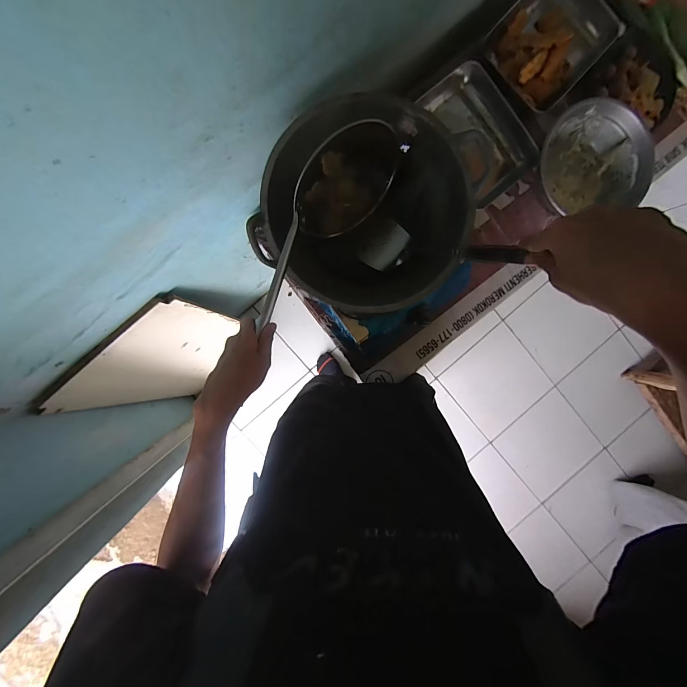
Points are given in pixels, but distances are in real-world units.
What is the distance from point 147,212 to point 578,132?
860mm

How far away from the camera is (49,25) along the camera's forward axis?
22.6cm

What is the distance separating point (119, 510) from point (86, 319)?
16.06 inches

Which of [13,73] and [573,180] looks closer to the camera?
[13,73]

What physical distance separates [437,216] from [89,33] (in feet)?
1.476

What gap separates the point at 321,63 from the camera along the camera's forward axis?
46.9cm

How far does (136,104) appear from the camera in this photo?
32.0cm

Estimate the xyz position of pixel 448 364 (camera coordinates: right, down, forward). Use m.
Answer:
(0.475, 0.094, 1.432)

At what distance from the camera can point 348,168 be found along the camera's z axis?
544 millimetres

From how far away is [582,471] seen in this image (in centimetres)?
147.3

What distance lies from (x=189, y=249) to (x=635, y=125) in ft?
3.030

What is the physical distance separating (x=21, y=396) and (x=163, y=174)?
54.0cm

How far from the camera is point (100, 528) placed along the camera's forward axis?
0.617m

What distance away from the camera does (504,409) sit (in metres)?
1.460

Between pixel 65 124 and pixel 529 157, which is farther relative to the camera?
pixel 529 157

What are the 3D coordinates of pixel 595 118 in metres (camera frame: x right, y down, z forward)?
(0.517, -0.463, 0.652)

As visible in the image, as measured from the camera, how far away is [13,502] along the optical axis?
57.1 centimetres

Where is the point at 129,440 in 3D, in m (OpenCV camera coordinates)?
(-0.581, 0.263, 0.862)

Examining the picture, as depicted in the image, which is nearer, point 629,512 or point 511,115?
point 511,115

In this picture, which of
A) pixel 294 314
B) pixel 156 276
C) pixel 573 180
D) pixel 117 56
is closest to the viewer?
pixel 117 56

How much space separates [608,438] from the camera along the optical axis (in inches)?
56.77

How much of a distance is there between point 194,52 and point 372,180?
310 mm

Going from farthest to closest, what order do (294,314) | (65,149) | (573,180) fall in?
(294,314) → (573,180) → (65,149)
